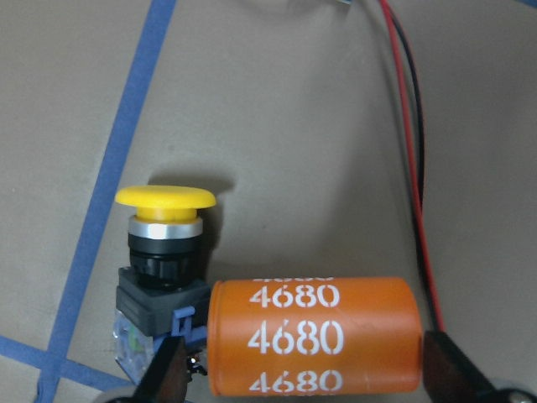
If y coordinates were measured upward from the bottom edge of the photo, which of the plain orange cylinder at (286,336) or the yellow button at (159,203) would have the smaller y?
The plain orange cylinder.

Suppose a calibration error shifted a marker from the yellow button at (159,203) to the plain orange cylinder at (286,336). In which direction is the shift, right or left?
Right.

